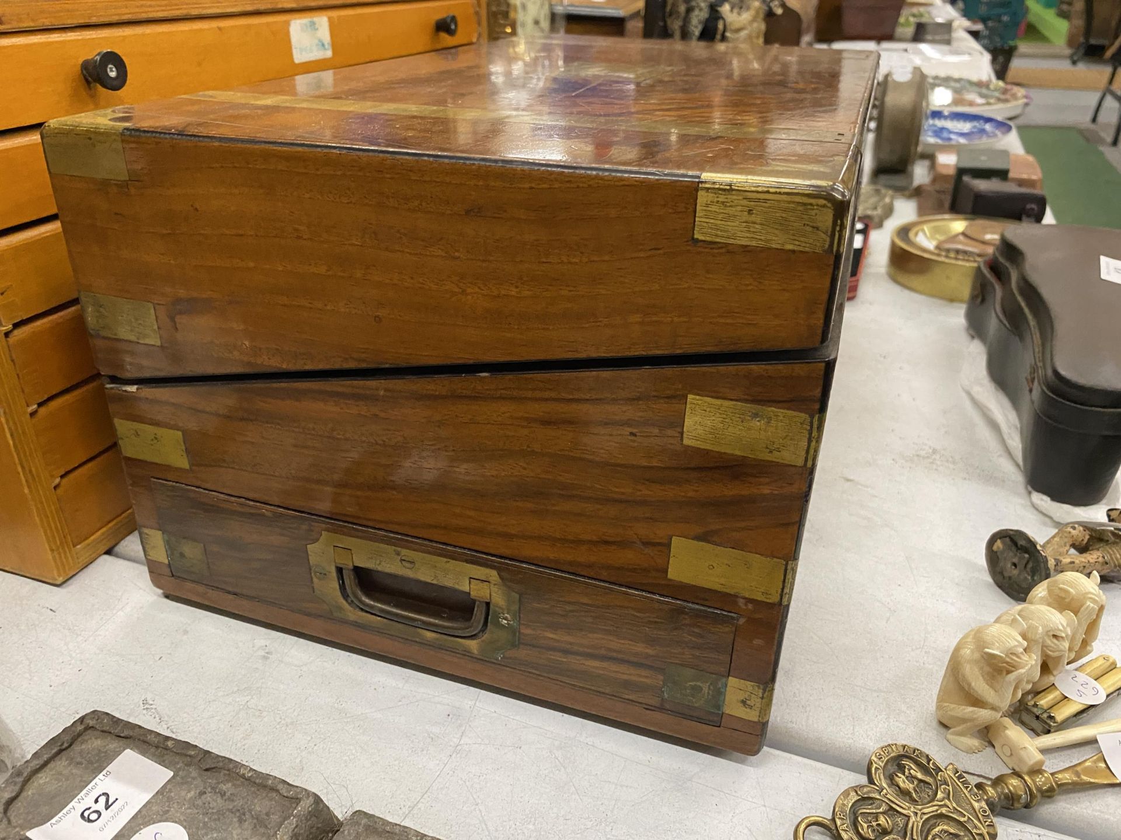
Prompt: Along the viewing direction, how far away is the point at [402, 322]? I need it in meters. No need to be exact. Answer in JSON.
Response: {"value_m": 0.37}

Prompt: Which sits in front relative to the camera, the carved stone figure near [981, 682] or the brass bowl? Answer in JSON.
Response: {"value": "carved stone figure"}

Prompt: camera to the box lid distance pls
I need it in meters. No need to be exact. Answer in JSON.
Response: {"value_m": 0.34}

